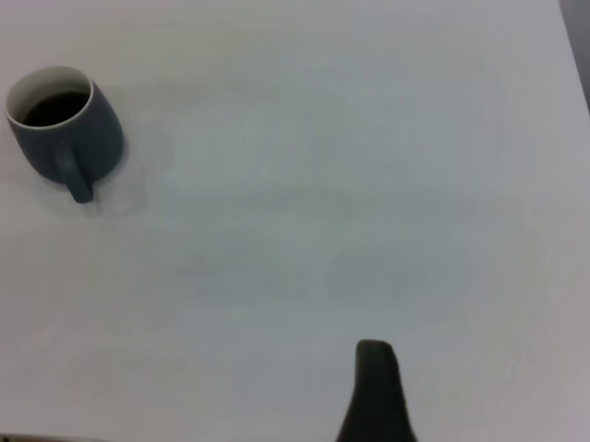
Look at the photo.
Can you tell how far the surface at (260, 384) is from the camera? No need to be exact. 46 cm
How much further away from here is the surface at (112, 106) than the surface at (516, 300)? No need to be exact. 11 cm
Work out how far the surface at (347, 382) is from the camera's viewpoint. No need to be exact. 47 cm
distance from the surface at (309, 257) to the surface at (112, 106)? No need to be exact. 28 cm
